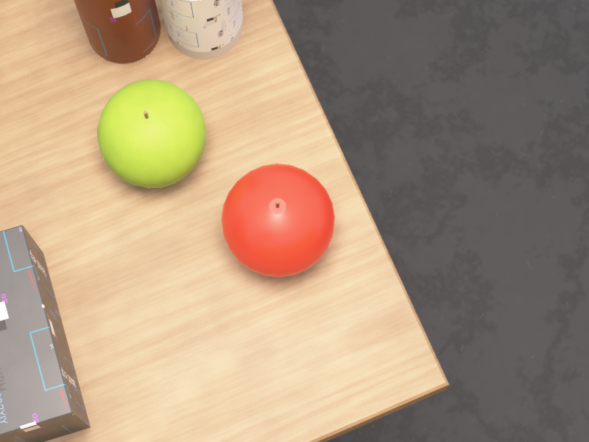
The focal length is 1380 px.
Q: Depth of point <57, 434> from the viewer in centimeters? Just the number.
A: 90.9
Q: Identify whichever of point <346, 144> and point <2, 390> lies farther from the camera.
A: point <346, 144>
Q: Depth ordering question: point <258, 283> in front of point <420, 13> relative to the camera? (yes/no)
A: Yes
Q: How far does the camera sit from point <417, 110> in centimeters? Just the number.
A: 178.2
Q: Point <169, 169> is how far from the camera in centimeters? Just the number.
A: 91.9
